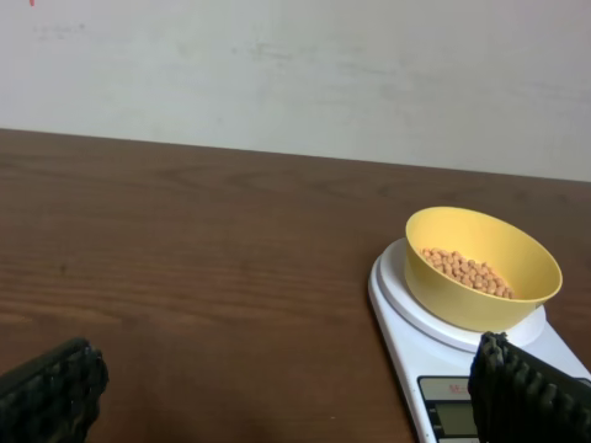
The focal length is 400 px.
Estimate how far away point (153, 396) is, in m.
0.252
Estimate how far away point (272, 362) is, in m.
0.289
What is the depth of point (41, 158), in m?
0.489
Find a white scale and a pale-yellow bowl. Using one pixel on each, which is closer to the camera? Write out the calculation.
White scale: at (431, 346), depth ≈ 29.7 cm
Pale-yellow bowl: at (458, 229), depth ≈ 36.5 cm
Comparison: 29.7 < 36.5
Closer: white scale
